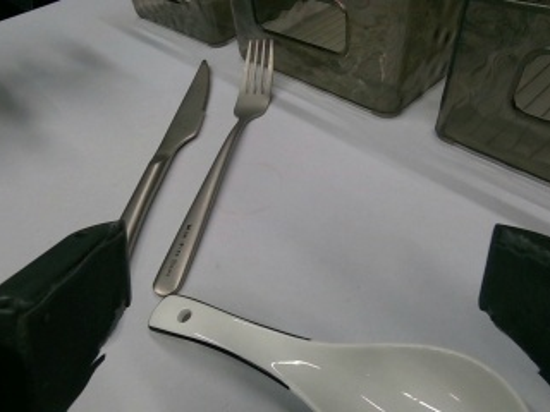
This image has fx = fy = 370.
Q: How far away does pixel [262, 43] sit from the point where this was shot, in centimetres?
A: ~27.1 cm
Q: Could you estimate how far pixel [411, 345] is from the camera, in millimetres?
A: ~123 mm
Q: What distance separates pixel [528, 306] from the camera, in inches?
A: ~3.0 in
